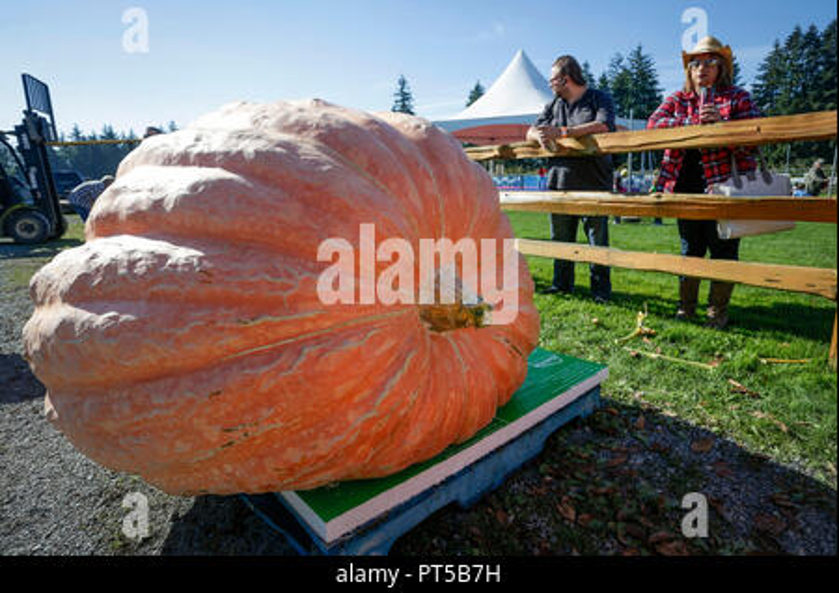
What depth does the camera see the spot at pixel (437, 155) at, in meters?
1.896 meters.
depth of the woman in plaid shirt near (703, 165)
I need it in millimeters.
3268 millimeters.
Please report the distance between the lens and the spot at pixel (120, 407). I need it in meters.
1.543 meters.
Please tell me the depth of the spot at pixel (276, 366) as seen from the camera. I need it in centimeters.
151.7 centimeters.
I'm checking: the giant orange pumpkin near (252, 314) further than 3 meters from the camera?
No.
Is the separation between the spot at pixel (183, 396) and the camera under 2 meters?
Yes.
